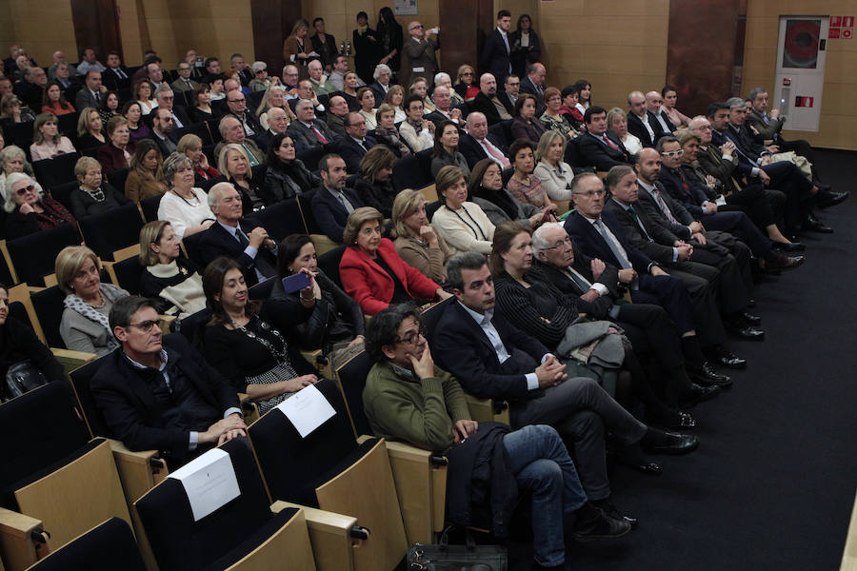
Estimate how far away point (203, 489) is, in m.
2.455
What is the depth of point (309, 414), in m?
2.814
